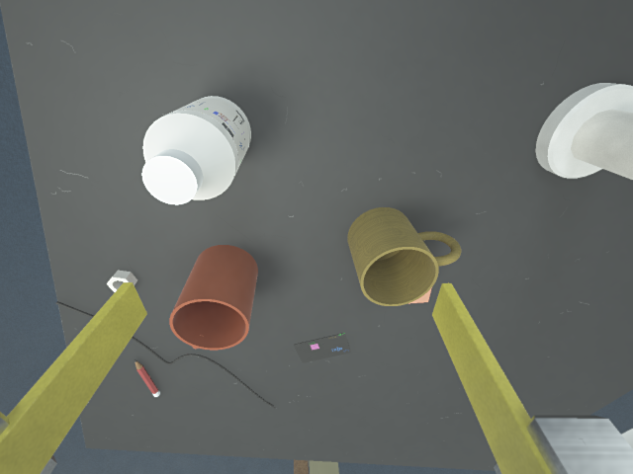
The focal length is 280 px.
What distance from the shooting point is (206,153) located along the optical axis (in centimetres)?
17.8

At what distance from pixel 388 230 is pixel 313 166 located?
103 millimetres

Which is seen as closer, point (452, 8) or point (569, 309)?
point (452, 8)

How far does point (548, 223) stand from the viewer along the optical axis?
1.170ft

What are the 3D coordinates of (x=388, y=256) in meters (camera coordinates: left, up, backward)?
(-0.093, -0.025, -0.362)

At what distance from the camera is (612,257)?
396 mm

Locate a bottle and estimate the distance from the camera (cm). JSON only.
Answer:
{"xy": [195, 150], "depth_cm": 17.3}

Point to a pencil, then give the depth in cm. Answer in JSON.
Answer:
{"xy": [147, 379], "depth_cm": 46.5}

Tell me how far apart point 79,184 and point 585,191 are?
56.4cm

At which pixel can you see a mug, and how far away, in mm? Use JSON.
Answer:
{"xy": [399, 267], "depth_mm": 343}

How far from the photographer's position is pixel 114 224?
316 millimetres

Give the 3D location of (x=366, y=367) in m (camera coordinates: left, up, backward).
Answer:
(-0.090, -0.235, -0.504)

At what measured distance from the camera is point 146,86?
9.67 inches

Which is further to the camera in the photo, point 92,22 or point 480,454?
point 480,454

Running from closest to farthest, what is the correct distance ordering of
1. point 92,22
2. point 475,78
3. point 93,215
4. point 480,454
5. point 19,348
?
1. point 92,22
2. point 475,78
3. point 93,215
4. point 480,454
5. point 19,348

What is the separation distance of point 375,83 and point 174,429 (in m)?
0.714

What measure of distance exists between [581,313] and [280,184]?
531mm

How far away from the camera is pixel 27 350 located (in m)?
1.736

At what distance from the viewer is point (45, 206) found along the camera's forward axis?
0.299m

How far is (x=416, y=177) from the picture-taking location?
310 mm

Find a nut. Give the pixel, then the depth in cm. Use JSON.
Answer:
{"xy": [122, 276], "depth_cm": 34.3}
